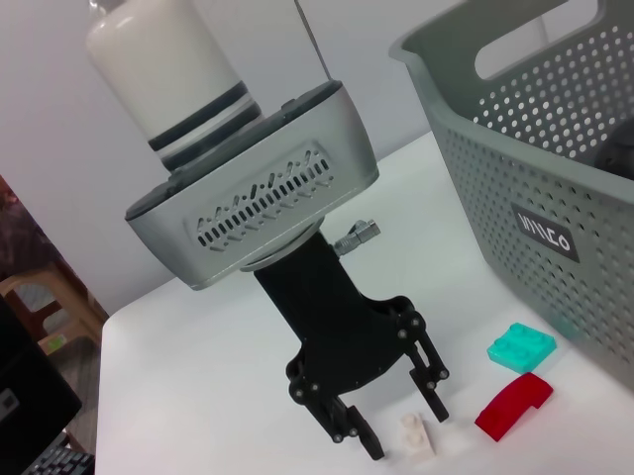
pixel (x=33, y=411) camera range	73 centimeters.
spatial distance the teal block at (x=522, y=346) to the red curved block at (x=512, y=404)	5 centimeters.
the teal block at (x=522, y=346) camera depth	39 centimeters.
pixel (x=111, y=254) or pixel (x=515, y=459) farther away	Pixel (x=111, y=254).
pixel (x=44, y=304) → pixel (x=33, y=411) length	193 centimeters.
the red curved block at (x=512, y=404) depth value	36 centimeters.
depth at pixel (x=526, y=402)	35 centimeters.
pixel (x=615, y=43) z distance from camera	47 centimeters.
